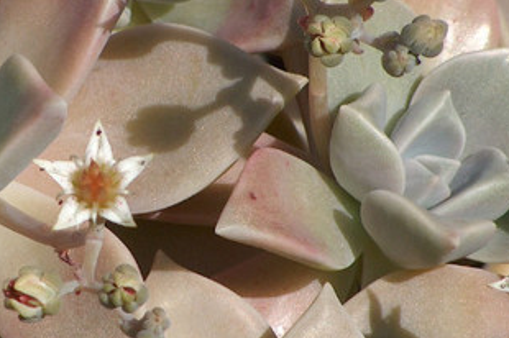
From this photo, how wide is the pink-tinged leaf at x=171, y=109? I need it in centimetres. Write numbers in words.
Three centimetres.
What's the distance between the pink-tinged leaf at x=171, y=109 and the flower with orange center at x=94, y=184? I need it in centimetres. Write numbers in words.
Four centimetres.
How about the flower with orange center at x=94, y=184, does it exceed 3 centimetres across?
Nope.
how long the pink-tinged leaf at x=171, y=109 is? I need it in centimetres. Write numbers in words.
Five centimetres.
